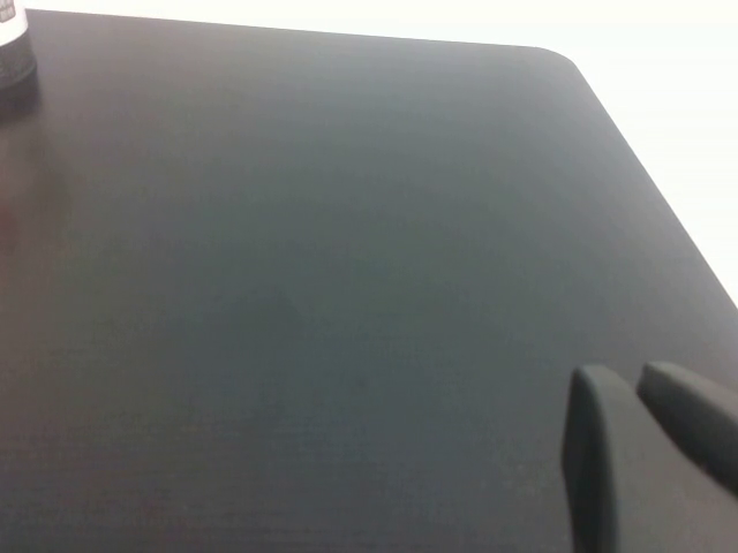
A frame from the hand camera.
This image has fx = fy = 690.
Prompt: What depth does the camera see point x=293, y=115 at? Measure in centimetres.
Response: 41.5cm

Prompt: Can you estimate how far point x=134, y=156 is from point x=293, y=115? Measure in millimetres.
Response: 102mm

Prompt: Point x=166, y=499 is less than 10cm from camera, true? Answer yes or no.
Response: no

